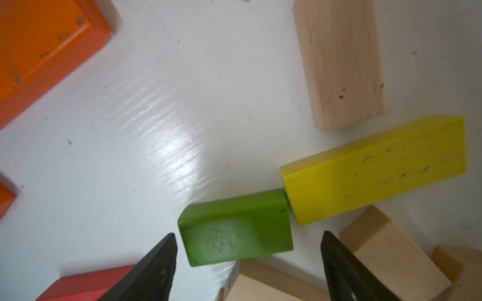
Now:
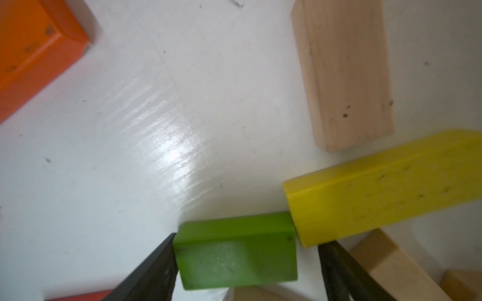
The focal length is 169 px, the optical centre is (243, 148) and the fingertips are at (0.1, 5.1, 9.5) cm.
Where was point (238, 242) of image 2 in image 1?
[237, 218]
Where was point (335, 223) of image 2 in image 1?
[327, 201]
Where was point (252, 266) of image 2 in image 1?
[250, 239]
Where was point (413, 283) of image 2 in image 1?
[405, 254]
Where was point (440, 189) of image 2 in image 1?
[420, 168]
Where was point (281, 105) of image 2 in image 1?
[283, 91]
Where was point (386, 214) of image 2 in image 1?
[372, 192]
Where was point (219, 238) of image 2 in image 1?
[221, 215]
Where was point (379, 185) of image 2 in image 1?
[365, 165]
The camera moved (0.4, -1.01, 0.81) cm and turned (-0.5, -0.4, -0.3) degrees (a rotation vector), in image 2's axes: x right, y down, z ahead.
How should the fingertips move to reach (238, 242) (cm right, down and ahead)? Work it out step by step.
Match in image 1: (237, 218)
Lens distortion: small
Corrected for the turn = (237, 218) rotated by (0.5, 0.4, 0.3) degrees = (238, 216)
Shift in y = 216 - 242 = -26 px
Pixels from centre = 216 - 148 = 68 px
Depth = (focal length * move down - pixels from centre * move ahead) / shift = (169 * (-1.01) - 68 * 0.81) / (-26) = (-170.69 - 55.08) / (-26) = -225.77 / (-26) = 8.7 cm
Right of the camera ≈ -0.2 cm
Down from the camera ≈ 4.5 cm
Offset = (right, down, depth) - fingertips = (-0.2, 4.5, 8.7) - (0.1, 5.1, 9.5) = (-0.3, -0.6, -0.8) cm
Between the fingers? yes
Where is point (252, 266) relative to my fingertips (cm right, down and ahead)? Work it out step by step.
Match in image 1: (250, 239)
Lens distortion: small
Corrected for the turn = (250, 239) rotated by (0.5, 0.4, 0.3) degrees = (251, 237)
Shift in y = 237 - 266 = -29 px
Pixels from centre = 237 - 148 = 89 px
Depth = (focal length * move down - pixels from centre * move ahead) / shift = (169 * (-1.01) - 89 * 0.81) / (-29) = (-170.69 - 72.09) / (-29) = -242.78 / (-29) = 8.4 cm
Right of the camera ≈ 0.4 cm
Down from the camera ≈ 5.5 cm
Offset = (right, down, depth) - fingertips = (0.4, 5.5, 8.4) - (0.1, 5.1, 9.5) = (0.3, 0.4, -1.1) cm
Between the fingers? yes
